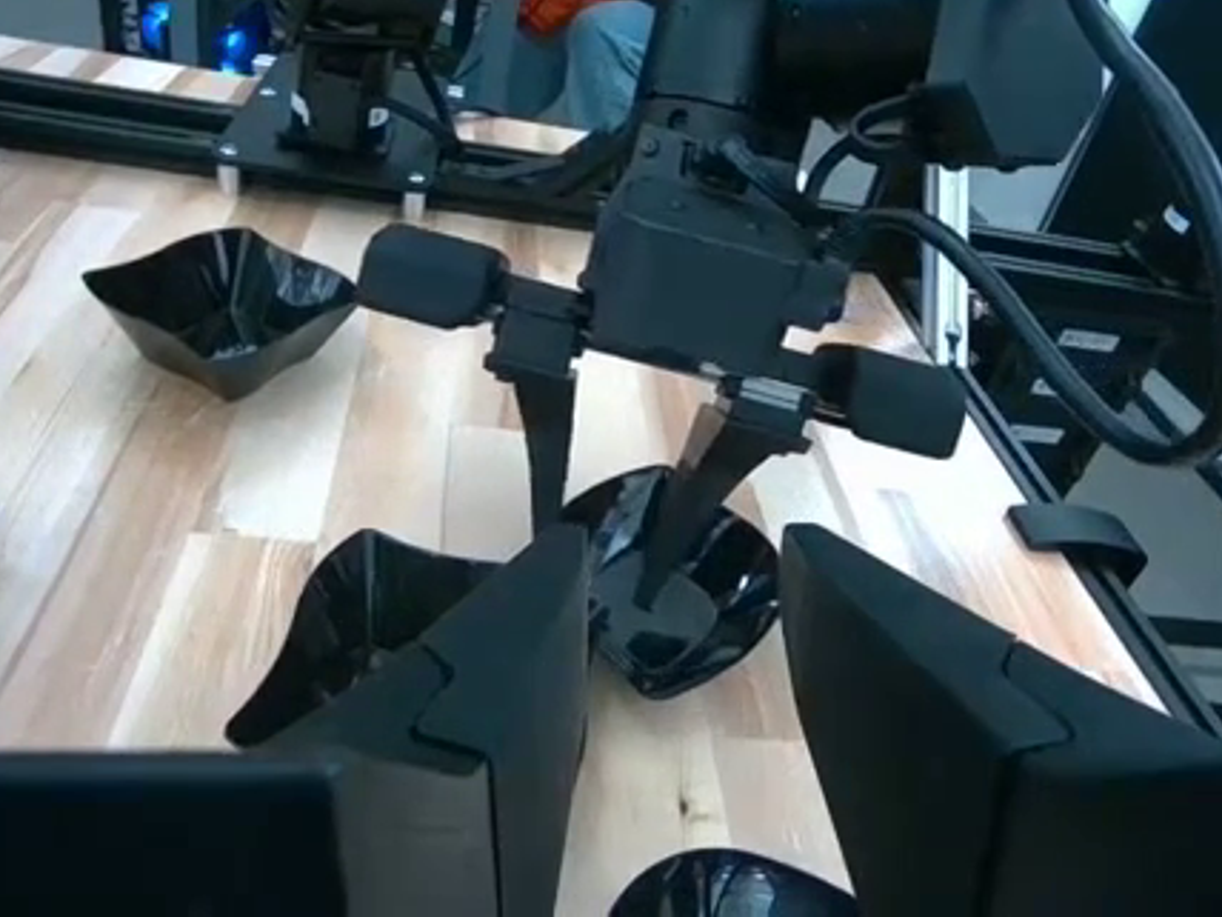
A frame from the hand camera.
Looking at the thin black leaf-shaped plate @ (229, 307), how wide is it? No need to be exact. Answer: 84 millimeters.
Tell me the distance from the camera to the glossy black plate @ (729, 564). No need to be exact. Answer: 305 millimeters.
